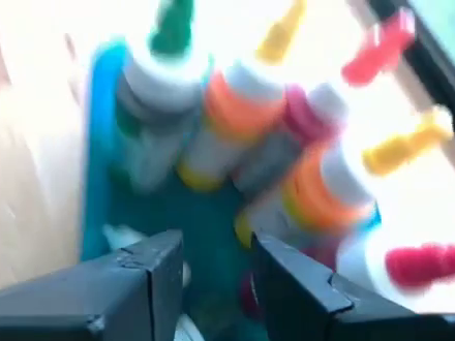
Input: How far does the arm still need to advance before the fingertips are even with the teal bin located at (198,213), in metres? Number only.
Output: 0.086
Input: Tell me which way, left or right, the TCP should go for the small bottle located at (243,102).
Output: right
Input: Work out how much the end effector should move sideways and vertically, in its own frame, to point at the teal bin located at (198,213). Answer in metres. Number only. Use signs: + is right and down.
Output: -0.006, 0.029
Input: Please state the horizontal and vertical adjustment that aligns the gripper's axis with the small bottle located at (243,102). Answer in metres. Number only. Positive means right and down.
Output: 0.010, -0.041
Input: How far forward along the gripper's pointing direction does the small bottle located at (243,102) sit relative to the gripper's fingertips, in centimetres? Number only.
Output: 3.8
